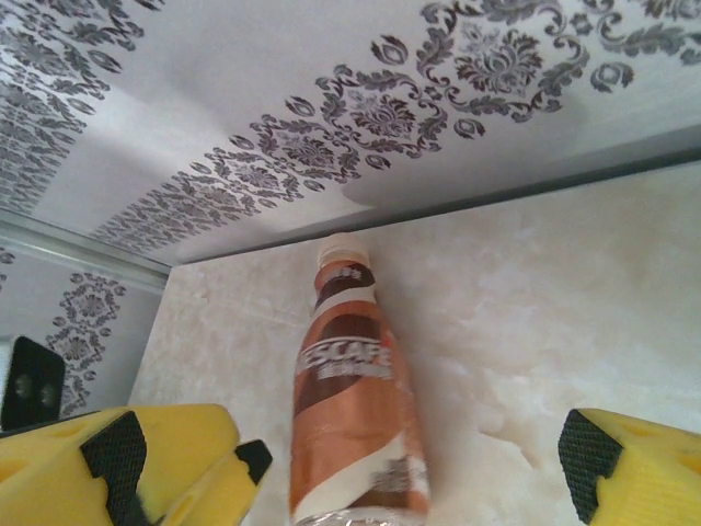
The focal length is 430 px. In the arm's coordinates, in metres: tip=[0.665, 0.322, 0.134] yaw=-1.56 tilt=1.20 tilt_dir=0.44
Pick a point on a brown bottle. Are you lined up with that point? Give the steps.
Brown bottle: at (358, 465)
Spot straight below the gripper: (572, 471)
Offset right in the picture ≈ -0.060 m
Offset up in the picture ≈ 0.004 m
Picture right, in the arm's axes = (cos(yaw), sin(yaw)) = (cos(-1.56), sin(-1.56)) = (0.011, -1.000)
Picture up, in the arm's axes = (-sin(yaw), cos(yaw)) = (1.000, 0.011)
Move = offset right · picture right + offset up · picture up = -0.060 · (0.011, -1.000) + 0.004 · (1.000, 0.011) = (0.003, 0.060) m
Target = tip + move = (0.665, 0.322) + (0.003, 0.060) = (0.668, 0.382) m
Length of the move = √(0.003² + 0.060²) = 0.060 m
Lined up (within 0.02 m)? 0.060 ≥ 0.02, so no
